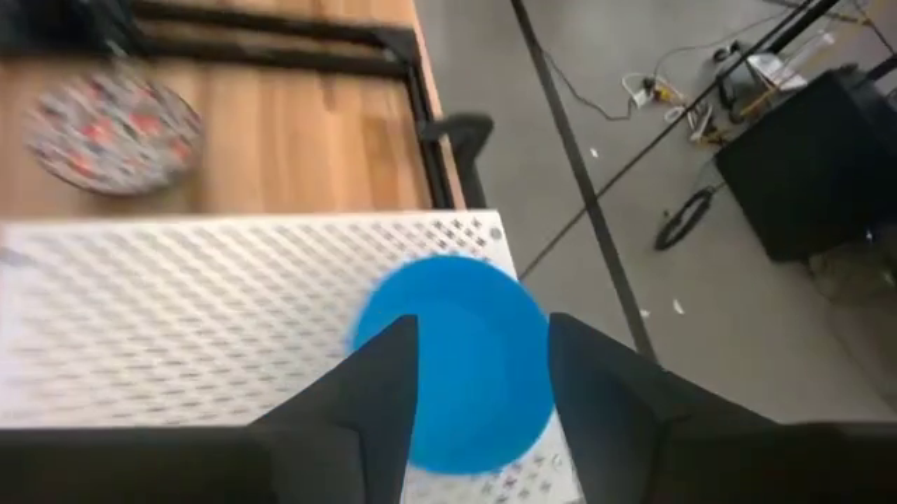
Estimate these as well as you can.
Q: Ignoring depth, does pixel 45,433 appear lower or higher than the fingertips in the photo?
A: In the photo, pixel 45,433 appears lower than the fingertips.
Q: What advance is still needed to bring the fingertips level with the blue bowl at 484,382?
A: Something like 0.145 meters.
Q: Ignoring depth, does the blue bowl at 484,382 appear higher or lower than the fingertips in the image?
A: In the image, the blue bowl at 484,382 appears lower than the fingertips.
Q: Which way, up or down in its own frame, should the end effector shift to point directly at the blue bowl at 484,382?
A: It's down.
